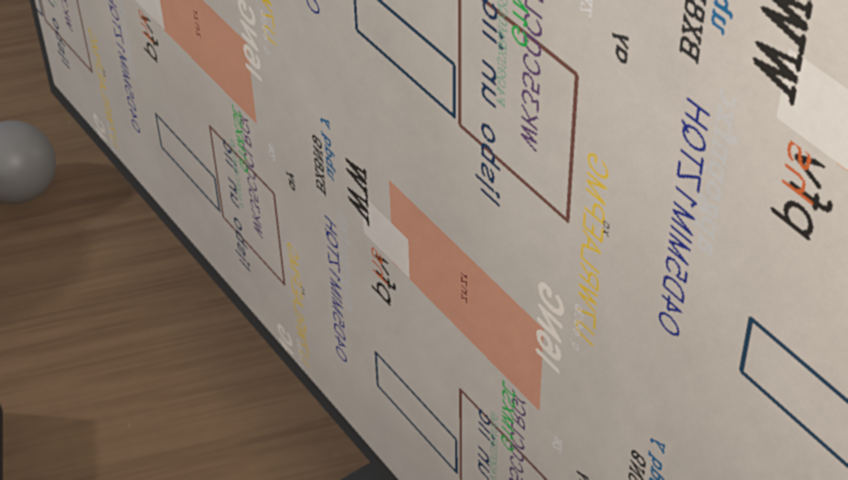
**Question:** is point (x=345, y=451) further away than 10 inches from cam
a) Yes
b) No
**Answer:** a

**Question:** At what distance from the camera does point (x=513, y=290) appear?
a) 17 inches
b) 32 inches
c) 8 inches
**Answer:** a

**Question:** Is the ball at (x=24, y=162) more distant from the camera than 70 inches?
a) No
b) Yes
**Answer:** a

**Question:** how far away is point (x=552, y=334) from the camera in this shot
a) 53 inches
b) 16 inches
c) 9 inches
d) 29 inches
**Answer:** b

**Question:** What is the distance between the ball at (x=24, y=162) and point (x=345, y=451), measured point to point?
a) 5 inches
b) 9 inches
**Answer:** b

**Question:** How far is point (x=477, y=24) away from point (x=383, y=466)?
a) 1 inch
b) 4 inches
c) 2 inches
d) 9 inches
**Answer:** d

